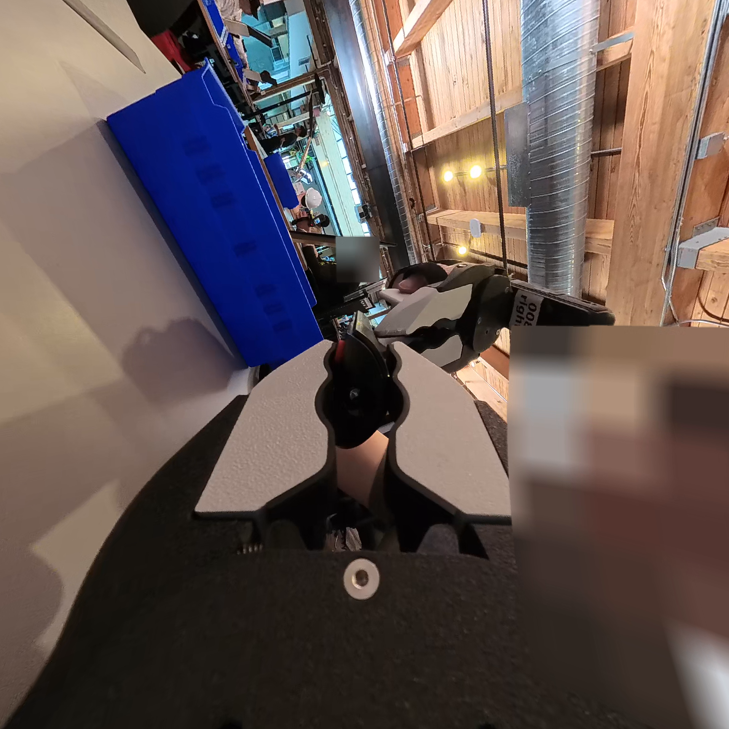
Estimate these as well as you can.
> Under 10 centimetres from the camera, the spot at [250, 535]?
yes
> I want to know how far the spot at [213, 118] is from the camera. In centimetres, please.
26.8 centimetres
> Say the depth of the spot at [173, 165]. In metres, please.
0.282 metres
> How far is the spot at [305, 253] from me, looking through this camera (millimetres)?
2012 millimetres
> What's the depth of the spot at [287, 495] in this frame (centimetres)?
6.6 centimetres
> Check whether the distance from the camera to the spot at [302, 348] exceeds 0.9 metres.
no
